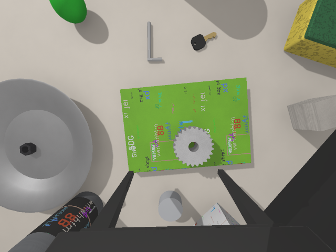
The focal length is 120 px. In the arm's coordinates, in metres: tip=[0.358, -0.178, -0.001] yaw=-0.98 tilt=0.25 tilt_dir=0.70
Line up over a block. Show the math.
Block: pixel (314, 114)
Going straight down, the gripper lands at: (174, 160)
Offset right in the image ≈ 0.176 m
Offset up in the image ≈ 0.063 m
Image right, in the arm's axes = (cos(yaw), sin(yaw)) = (cos(-0.98), sin(-0.98)) = (0.557, -0.830)
Image up, in the arm's axes = (-sin(yaw), cos(yaw)) = (0.830, 0.557)
Move = offset right × image right + offset up × image up = 0.176 × (0.557, -0.830) + 0.063 × (0.830, 0.557) = (0.150, -0.111) m
Goal = tip + move = (0.358, -0.178) + (0.150, -0.111) = (0.508, -0.289) m
Distance to move = √(0.150² + (-0.111)²) = 0.187 m
Lined up before the move (within 0.02 m)? 0.187 ≥ 0.02, so no
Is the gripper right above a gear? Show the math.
Gear: pixel (196, 150)
Going straight down, the gripper lands at: (174, 160)
Offset right in the image ≈ 0.027 m
Offset up in the image ≈ 0.019 m
Image right, in the arm's axes = (cos(yaw), sin(yaw)) = (cos(-0.98), sin(-0.98)) = (0.557, -0.830)
Image up, in the arm's axes = (-sin(yaw), cos(yaw)) = (0.830, 0.557)
Move = offset right × image right + offset up × image up = 0.027 × (0.557, -0.830) + 0.019 × (0.830, 0.557) = (0.031, -0.012) m
Goal = tip + move = (0.358, -0.178) + (0.031, -0.012) = (0.389, -0.190) m
Distance to move = √(0.031² + (-0.012)²) = 0.033 m
Lined up (within 0.02 m)? 0.033 ≥ 0.02, so no
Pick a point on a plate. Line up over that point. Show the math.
Plate: pixel (53, 141)
Going straight down, the gripper lands at: (174, 160)
Offset right in the image ≈ -0.185 m
Offset up in the image ≈ 0.027 m
Image right, in the arm's axes = (cos(yaw), sin(yaw)) = (cos(-0.98), sin(-0.98)) = (0.557, -0.830)
Image up, in the arm's axes = (-sin(yaw), cos(yaw)) = (0.830, 0.557)
Move = offset right × image right + offset up × image up = -0.185 × (0.557, -0.830) + 0.027 × (0.830, 0.557) = (-0.081, 0.169) m
Goal = tip + move = (0.358, -0.178) + (-0.081, 0.169) = (0.277, -0.009) m
Distance to move = √((-0.081)² + 0.169²) = 0.187 m
Lined up before the move (within 0.02 m)? 0.187 ≥ 0.02, so no
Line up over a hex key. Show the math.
Hex key: pixel (149, 45)
Going straight down, the gripper lands at: (174, 160)
Offset right in the image ≈ -0.034 m
Offset up in the image ≈ 0.166 m
Image right, in the arm's axes = (cos(yaw), sin(yaw)) = (cos(-0.98), sin(-0.98)) = (0.557, -0.830)
Image up, in the arm's axes = (-sin(yaw), cos(yaw)) = (0.830, 0.557)
Move = offset right × image right + offset up × image up = -0.034 × (0.557, -0.830) + 0.166 × (0.830, 0.557) = (0.119, 0.121) m
Goal = tip + move = (0.358, -0.178) + (0.119, 0.121) = (0.477, -0.057) m
Distance to move = √(0.119² + 0.121²) = 0.170 m
Lined up before the move (within 0.02 m)? 0.170 ≥ 0.02, so no
